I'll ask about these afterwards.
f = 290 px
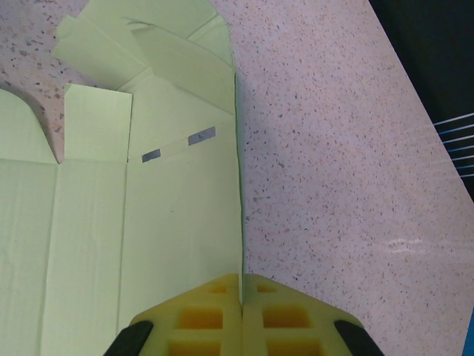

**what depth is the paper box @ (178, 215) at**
14.3 cm

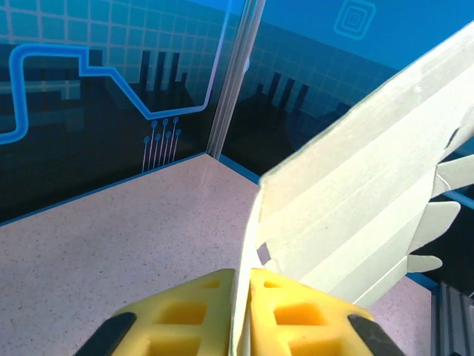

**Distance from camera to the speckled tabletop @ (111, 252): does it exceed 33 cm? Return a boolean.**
true

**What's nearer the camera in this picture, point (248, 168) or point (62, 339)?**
point (62, 339)

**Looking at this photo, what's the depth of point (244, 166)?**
94.0 cm

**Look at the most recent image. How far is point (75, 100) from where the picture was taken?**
51.5 cm

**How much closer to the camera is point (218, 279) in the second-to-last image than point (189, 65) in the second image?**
61.8 cm

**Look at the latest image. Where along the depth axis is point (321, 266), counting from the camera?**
16.6 cm

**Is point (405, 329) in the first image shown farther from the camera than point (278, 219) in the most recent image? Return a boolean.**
true

